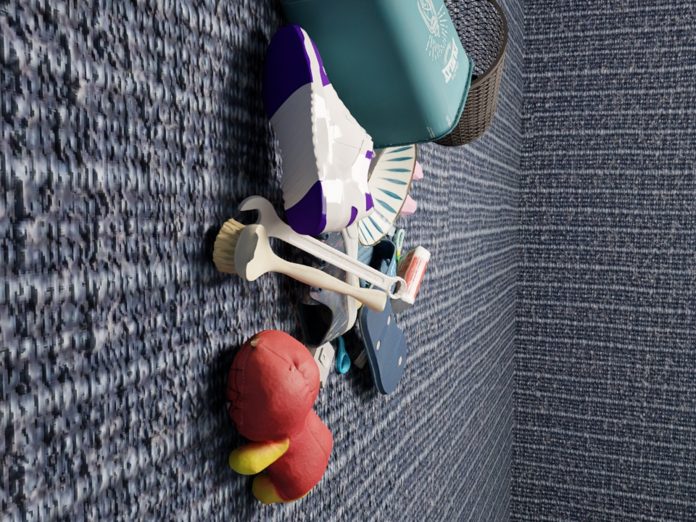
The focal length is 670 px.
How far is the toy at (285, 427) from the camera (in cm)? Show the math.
Edge pixels: (277, 330), (282, 503)
Actual size across the line of sight: about 19.7 cm
Size in pixels = sqrt((282 - 277)^2 + (503 - 330)^2) = 173 px
Depth = focal length * actual size / size in pixels = 670 * 19.7 / 173 = 76.3 cm
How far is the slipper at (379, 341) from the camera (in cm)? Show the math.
Edge pixels: (365, 306), (390, 393)
Actual size across the line of sight: about 14.8 cm
Size in pixels = sqrt((390 - 365)^2 + (393 - 306)^2) = 91 px
Depth = focal length * actual size / size in pixels = 670 * 14.8 / 91 = 109.0 cm
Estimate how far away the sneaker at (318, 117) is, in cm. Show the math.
Edge pixels: (297, 25), (338, 230)
Actual size across the line of sight: about 24.1 cm
Size in pixels = sqrt((338 - 297)^2 + (230 - 25)^2) = 209 px
Depth = focal length * actual size / size in pixels = 670 * 24.1 / 209 = 77.3 cm
